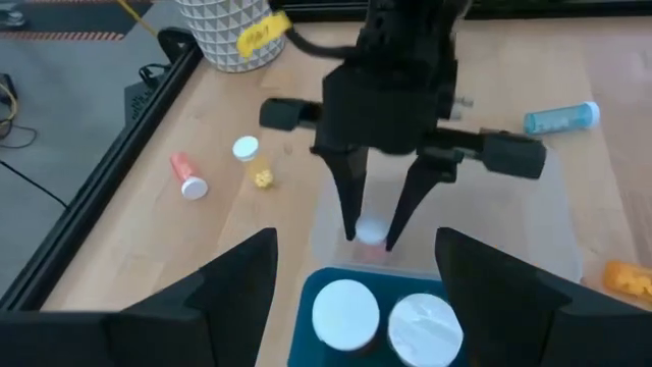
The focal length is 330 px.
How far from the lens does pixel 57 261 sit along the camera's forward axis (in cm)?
34.1

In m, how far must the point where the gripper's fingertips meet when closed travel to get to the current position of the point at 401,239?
0.21

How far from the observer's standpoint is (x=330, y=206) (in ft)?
1.12

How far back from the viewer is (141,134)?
0.43m

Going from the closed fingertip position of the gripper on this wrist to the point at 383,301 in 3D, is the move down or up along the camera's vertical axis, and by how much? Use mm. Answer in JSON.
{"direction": "down", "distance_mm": 62}

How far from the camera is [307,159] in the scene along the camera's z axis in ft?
1.25

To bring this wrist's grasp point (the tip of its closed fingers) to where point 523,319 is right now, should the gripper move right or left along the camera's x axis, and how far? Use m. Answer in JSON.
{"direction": "right", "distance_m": 0.029}

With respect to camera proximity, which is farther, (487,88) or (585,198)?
(487,88)

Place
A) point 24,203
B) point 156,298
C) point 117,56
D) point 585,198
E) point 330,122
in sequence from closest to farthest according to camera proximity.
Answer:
point 156,298 < point 330,122 < point 585,198 < point 24,203 < point 117,56

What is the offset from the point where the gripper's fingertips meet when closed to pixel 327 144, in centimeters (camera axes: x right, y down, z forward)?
(-1.1, -4.7, 10.8)

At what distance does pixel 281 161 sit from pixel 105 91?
2180mm

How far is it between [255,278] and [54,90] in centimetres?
276.5

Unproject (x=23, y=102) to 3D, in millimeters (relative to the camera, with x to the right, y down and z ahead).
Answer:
(-1949, -537, 2088)

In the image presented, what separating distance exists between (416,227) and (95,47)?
285.8cm

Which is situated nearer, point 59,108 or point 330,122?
point 330,122

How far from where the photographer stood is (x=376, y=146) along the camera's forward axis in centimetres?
16.6

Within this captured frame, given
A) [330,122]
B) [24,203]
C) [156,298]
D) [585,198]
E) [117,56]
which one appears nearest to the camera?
[156,298]

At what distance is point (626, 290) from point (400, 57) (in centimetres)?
25.2

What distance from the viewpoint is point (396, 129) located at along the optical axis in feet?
0.52

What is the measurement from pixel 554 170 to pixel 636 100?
13.8cm

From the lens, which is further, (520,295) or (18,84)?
(18,84)

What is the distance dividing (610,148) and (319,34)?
1.323 feet

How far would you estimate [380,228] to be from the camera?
0.812 ft

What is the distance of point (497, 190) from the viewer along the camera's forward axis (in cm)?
32.2

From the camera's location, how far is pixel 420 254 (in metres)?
0.30

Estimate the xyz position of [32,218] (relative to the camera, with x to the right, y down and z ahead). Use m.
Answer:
(-1.407, 0.153, 1.547)

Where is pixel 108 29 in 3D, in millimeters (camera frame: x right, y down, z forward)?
(-1652, -1180, 2447)
